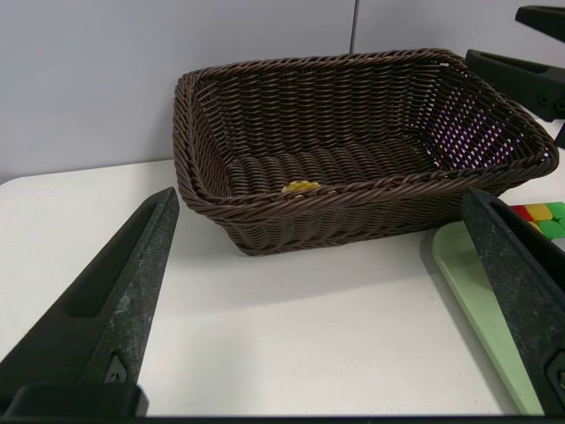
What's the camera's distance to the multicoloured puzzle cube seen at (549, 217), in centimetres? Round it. Around 30 cm.
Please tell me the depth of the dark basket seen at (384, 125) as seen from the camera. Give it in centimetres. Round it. Around 44 cm.
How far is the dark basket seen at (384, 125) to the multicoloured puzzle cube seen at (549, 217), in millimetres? Around 200 mm.
